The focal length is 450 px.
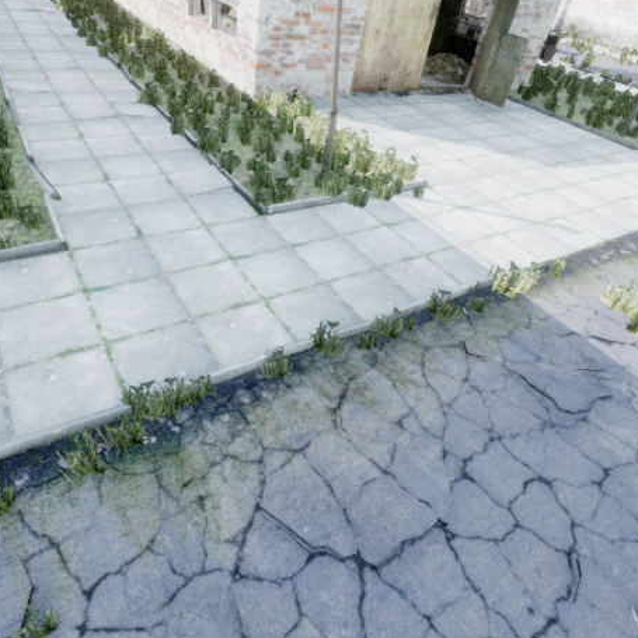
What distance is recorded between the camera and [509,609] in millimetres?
3626

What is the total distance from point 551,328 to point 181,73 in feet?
39.5

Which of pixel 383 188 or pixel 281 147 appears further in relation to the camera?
pixel 281 147

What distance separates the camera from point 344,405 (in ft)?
15.6

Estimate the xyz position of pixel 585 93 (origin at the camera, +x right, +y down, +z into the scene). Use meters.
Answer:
(11.40, -9.70, 19.23)

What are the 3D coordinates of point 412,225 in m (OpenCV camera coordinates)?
(1.71, -1.73, 8.19)

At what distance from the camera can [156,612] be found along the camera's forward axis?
127 inches

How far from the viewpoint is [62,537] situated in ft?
11.4

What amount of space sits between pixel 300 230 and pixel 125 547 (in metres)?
5.27

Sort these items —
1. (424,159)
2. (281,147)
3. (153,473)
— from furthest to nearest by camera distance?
(424,159), (281,147), (153,473)

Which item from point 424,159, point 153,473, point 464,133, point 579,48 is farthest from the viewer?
point 579,48

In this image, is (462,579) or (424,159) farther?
(424,159)

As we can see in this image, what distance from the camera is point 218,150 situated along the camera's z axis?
9.23 meters

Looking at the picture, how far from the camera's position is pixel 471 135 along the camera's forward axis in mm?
12801

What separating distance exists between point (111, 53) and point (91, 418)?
14.1m

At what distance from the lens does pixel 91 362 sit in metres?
4.77

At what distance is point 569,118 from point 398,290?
13.1 meters

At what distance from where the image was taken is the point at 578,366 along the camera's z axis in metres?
5.91

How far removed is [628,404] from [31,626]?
626 cm

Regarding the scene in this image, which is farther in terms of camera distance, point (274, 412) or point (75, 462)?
point (274, 412)

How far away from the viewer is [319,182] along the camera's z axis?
8.64m

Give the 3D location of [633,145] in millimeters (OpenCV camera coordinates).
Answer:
(9735, -5420, 14013)

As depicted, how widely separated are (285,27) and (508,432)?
38.2ft
